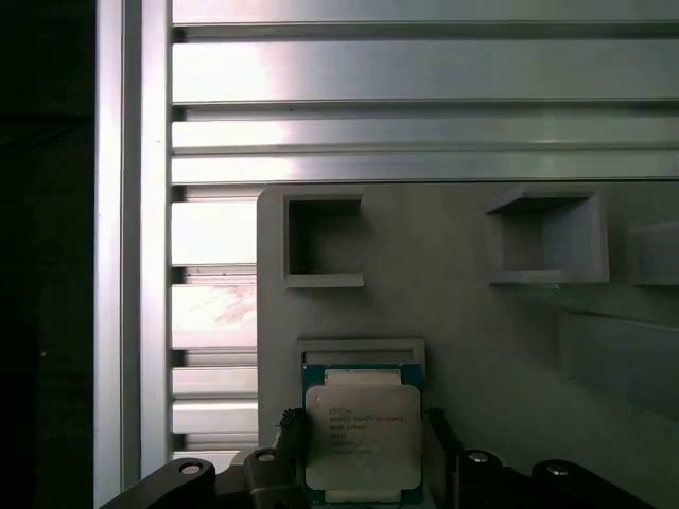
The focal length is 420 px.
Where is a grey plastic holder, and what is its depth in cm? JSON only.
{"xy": [550, 227], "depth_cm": 19.0}
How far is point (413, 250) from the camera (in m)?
0.198
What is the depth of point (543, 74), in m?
0.208
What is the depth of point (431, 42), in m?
0.207
